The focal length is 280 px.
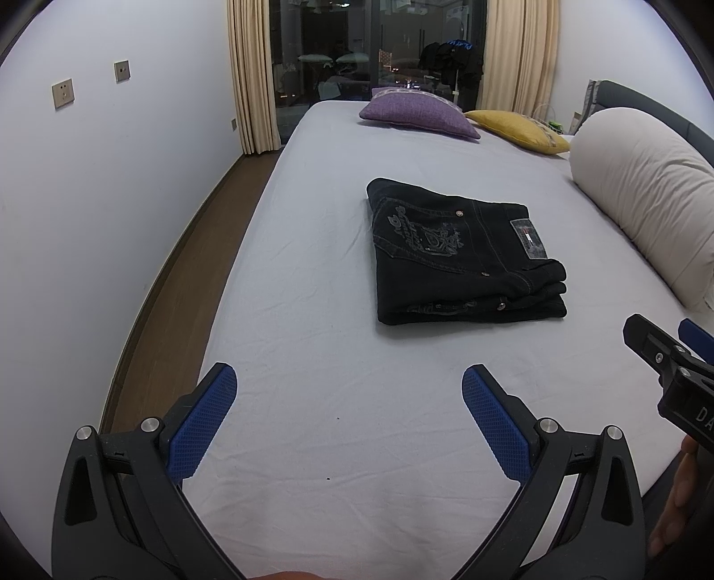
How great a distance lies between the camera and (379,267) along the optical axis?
0.304 m

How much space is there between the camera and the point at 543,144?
74.1 centimetres

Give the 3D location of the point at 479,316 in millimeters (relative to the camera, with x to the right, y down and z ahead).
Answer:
(142, 28, 284)

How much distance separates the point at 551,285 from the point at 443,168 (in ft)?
1.295

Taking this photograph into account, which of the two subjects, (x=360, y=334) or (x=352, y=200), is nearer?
(x=360, y=334)

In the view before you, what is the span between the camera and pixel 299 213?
0.416m

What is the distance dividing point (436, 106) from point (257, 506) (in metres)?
1.014

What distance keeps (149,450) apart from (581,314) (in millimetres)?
459

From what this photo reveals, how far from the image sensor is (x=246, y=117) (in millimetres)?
1948

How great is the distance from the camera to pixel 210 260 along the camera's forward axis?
4.368ft

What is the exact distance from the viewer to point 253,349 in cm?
25.7

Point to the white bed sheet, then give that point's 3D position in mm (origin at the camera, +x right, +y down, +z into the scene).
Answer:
(312, 312), at (-44, 23, 291)

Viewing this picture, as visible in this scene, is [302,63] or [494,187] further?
[302,63]

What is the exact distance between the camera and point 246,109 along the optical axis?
189.4cm

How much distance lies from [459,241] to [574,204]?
0.539m

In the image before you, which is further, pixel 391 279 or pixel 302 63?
pixel 302 63

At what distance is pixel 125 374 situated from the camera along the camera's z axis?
0.868 metres

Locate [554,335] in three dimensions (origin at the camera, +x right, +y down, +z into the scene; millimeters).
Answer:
(254, 55, 274)
